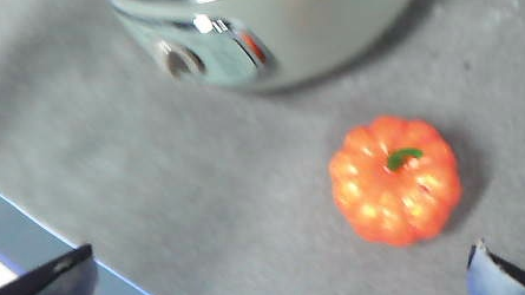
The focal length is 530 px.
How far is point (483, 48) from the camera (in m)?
0.380
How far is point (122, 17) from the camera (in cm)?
37.0
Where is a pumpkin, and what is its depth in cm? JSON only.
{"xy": [395, 182], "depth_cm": 31.6}
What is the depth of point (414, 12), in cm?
41.1
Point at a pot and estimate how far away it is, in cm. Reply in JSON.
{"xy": [288, 5], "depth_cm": 32.0}
